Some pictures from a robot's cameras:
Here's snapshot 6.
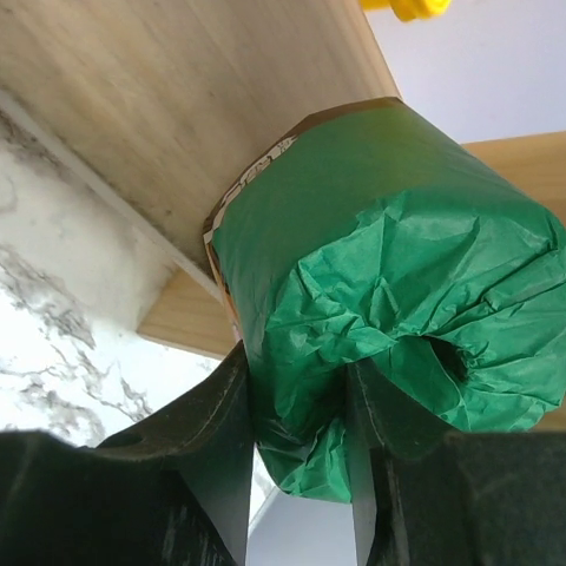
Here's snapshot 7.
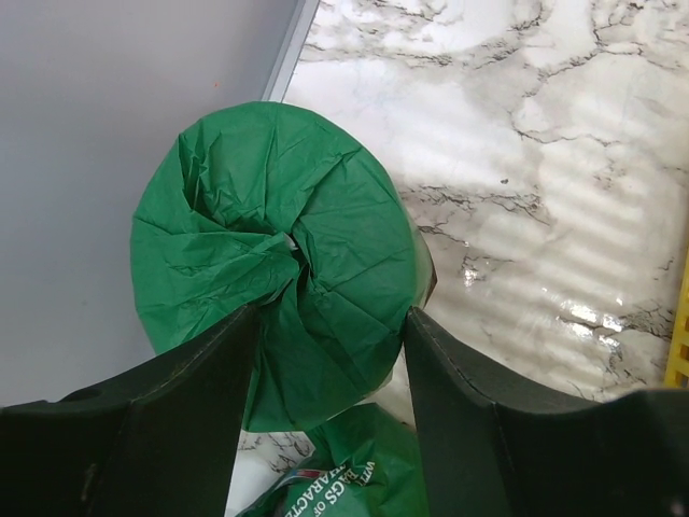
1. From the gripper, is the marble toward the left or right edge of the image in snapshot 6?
Left
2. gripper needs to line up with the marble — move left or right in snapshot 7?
Right
